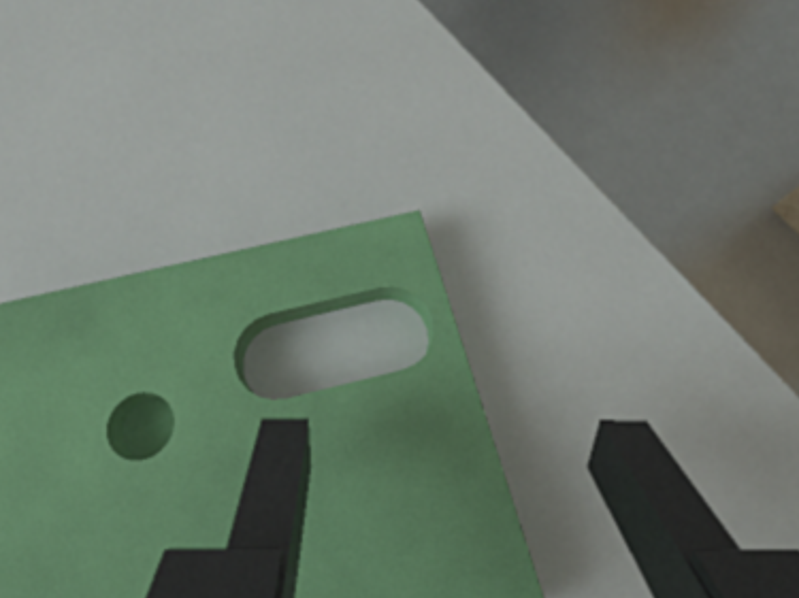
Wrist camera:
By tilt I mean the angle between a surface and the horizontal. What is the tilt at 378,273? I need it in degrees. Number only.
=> 0
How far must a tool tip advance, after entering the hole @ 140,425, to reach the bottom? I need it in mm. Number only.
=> 12
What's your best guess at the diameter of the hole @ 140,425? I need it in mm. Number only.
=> 22
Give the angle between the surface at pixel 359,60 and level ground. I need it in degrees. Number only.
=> 0
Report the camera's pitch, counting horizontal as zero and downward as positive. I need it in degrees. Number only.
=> 71
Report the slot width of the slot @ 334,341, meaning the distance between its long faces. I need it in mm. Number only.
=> 30
